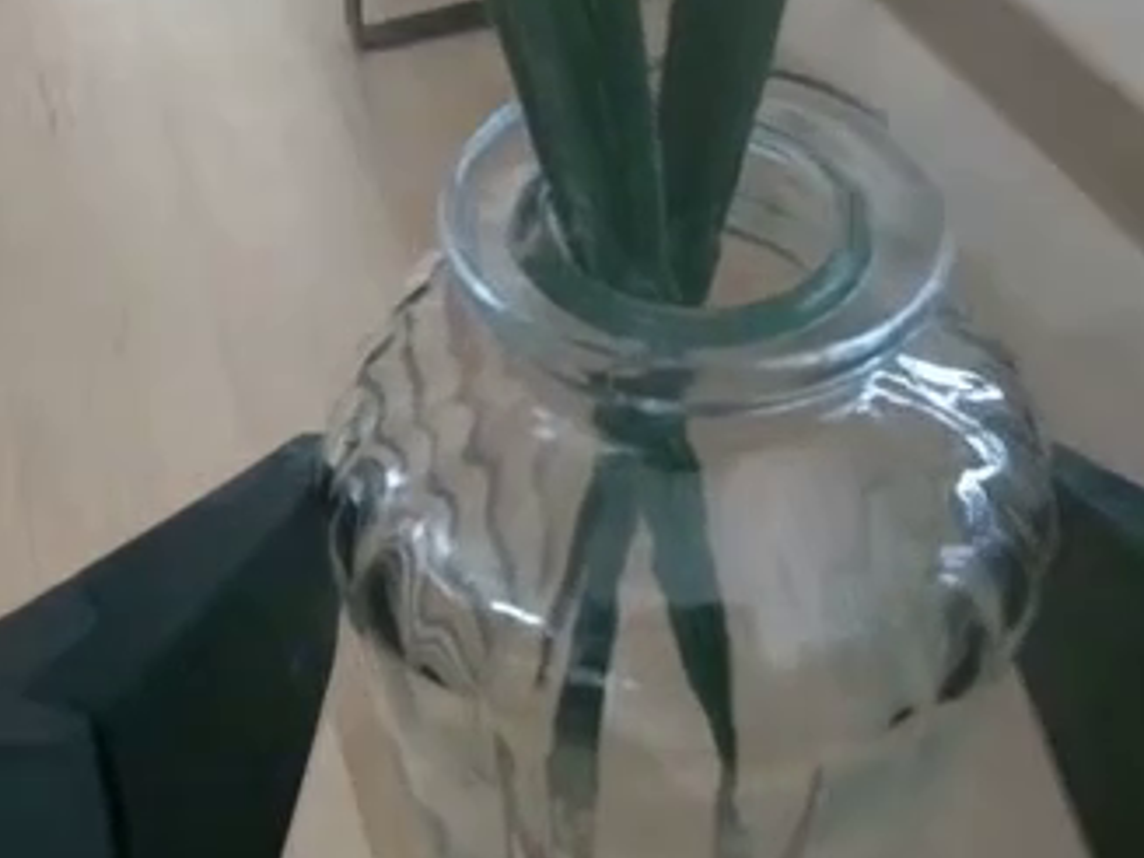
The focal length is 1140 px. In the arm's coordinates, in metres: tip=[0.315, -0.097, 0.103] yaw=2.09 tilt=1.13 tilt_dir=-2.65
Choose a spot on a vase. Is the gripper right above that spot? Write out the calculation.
Vase: at (697, 530)
Spot straight below the gripper: (660, 507)
Error right in the picture ≈ -0.002 m
Error up in the picture ≈ -0.015 m
Picture right, in the arm's axes = (cos(yaw), sin(yaw)) = (cos(2.09), sin(2.09)) = (-0.496, 0.868)
Picture up, in the arm's axes = (-sin(yaw), cos(yaw)) = (-0.868, -0.496)
Move = error right × picture right + error up × picture up = -0.002 × (-0.496, 0.868) + (-0.015) × (-0.868, -0.496) = (0.014, 0.006) m
Goal = tip + move = (0.315, -0.097) + (0.014, 0.006) = (0.329, -0.091) m
Distance to move = √(0.014² + 0.006²) = 0.015 m
Lined up (within 0.02 m)? 0.015 < 0.02, so yes
